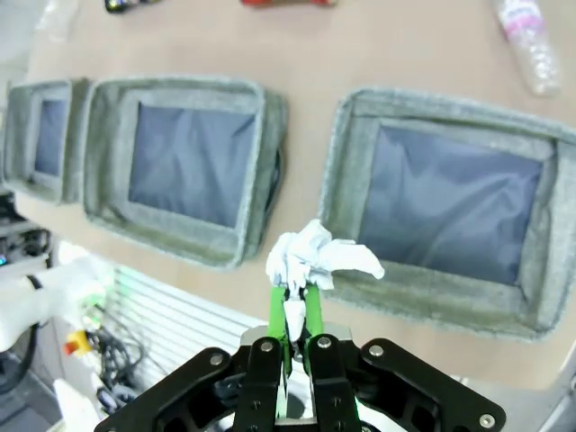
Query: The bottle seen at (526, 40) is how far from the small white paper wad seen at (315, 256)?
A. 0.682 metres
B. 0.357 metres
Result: B.
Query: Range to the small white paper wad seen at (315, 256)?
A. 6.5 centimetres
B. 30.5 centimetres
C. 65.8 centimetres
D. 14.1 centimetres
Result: D.
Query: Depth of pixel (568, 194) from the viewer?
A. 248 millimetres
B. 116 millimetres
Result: A.
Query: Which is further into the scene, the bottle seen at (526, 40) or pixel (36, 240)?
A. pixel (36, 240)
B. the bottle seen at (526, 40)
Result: A.
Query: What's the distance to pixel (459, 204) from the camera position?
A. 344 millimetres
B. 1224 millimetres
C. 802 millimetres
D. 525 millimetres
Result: A.
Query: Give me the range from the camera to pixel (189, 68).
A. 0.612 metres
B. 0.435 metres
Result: B.
